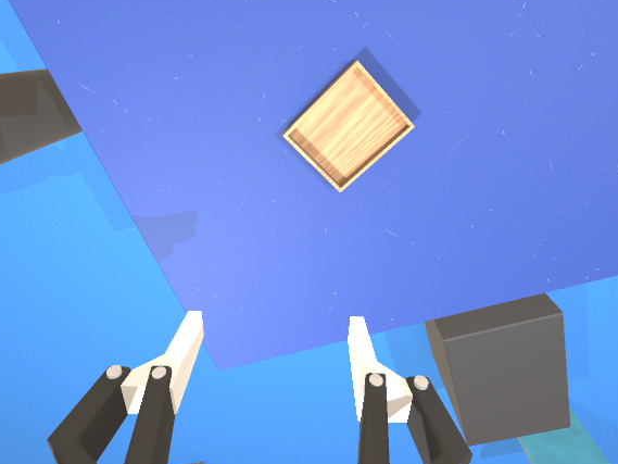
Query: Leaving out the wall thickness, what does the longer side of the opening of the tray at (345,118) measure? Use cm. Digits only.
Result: 7.4
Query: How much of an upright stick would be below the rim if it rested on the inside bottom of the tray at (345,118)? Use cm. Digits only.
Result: 1.0
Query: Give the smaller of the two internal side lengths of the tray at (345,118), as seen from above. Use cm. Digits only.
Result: 6.2
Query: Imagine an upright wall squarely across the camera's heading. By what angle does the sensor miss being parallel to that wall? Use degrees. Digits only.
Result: 62
